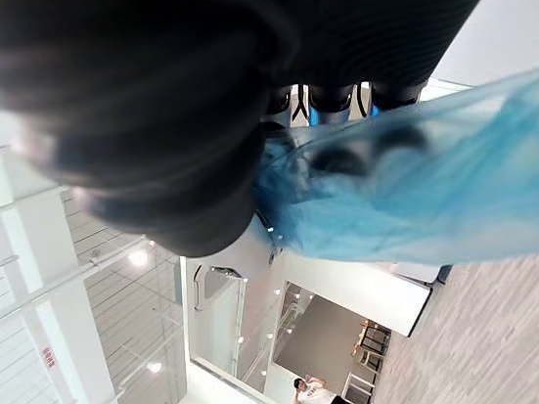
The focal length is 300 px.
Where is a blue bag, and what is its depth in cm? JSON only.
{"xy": [503, 168], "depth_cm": 8.9}
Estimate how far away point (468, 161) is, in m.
0.091
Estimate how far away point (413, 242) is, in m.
0.100
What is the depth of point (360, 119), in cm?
10.4
